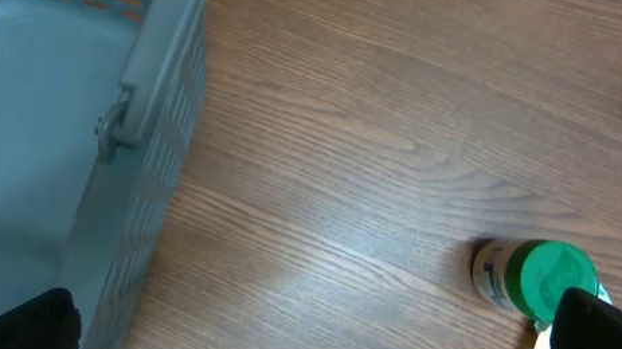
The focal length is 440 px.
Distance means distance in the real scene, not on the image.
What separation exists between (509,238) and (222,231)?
284 mm

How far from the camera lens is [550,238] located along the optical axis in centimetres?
44.8

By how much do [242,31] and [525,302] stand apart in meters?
0.35

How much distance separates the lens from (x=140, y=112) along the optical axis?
0.14 metres

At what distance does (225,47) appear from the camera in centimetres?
43.8

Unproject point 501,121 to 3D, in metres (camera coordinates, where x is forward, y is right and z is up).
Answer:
(0.459, 0.198, 0.056)

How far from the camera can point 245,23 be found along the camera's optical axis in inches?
17.48

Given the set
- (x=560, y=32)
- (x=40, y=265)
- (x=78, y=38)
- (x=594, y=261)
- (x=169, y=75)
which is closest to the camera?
(x=169, y=75)

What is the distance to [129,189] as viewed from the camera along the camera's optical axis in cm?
14.9

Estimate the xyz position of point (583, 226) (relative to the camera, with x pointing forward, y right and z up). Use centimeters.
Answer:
(45.3, 27.6, -5.2)

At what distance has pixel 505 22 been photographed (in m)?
0.48

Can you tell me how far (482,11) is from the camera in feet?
1.56

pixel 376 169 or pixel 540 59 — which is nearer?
pixel 376 169

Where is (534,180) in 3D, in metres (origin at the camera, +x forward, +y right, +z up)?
(0.454, 0.227, -0.006)

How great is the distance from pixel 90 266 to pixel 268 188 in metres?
0.28

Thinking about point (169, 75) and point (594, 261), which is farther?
point (594, 261)

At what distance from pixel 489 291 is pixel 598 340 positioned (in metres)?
0.33

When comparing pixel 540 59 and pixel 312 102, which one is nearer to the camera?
pixel 312 102

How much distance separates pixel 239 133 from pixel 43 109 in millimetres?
186

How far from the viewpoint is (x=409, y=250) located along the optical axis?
0.43 metres

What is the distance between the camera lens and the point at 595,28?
486 mm

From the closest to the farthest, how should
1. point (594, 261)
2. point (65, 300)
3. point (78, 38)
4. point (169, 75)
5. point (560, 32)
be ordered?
point (65, 300), point (169, 75), point (78, 38), point (594, 261), point (560, 32)

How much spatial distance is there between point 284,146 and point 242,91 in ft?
0.23
